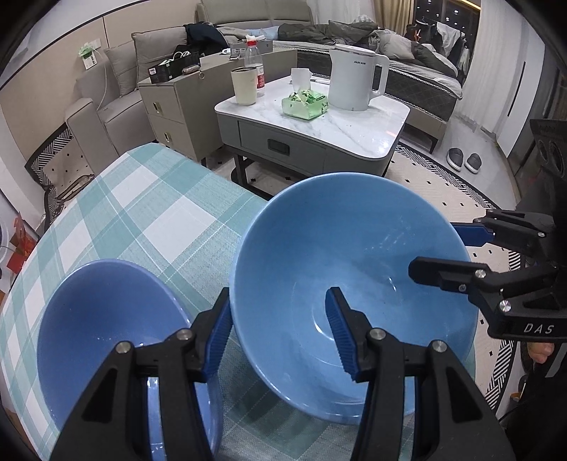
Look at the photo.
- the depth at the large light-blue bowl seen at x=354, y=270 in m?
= 0.178
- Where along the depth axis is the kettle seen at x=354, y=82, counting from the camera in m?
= 0.539
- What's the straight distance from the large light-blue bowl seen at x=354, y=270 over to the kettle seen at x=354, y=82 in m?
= 0.655
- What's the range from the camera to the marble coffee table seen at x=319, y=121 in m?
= 0.559
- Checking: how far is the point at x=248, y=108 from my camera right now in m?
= 0.622
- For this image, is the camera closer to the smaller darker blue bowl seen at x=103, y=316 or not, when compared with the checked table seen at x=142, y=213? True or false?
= True.
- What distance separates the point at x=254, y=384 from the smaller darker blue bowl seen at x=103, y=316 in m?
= 0.141
